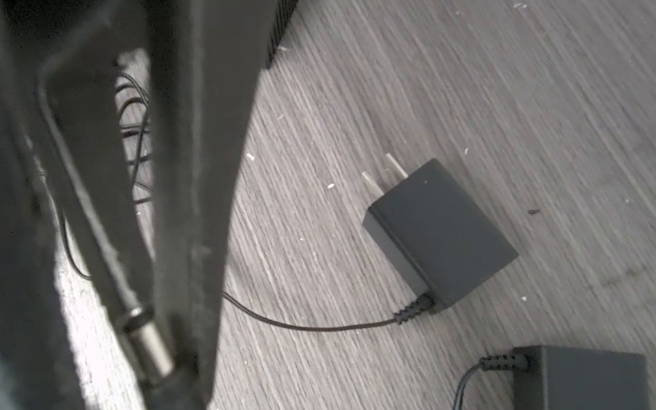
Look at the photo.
Depth of point (572, 329) from the viewer? No need to be exact.
In camera coordinates, point (572, 329) has a depth of 8 inches.

Need the closer of point (627, 407) and point (352, 246) to the camera.
From the camera's viewpoint, the closer of point (627, 407) and point (352, 246) is point (627, 407).

Calculate the distance from point (627, 407) to point (602, 300). No need to be exact.
Measured in 3D, the distance from point (627, 407) to point (602, 300) is 2 inches.

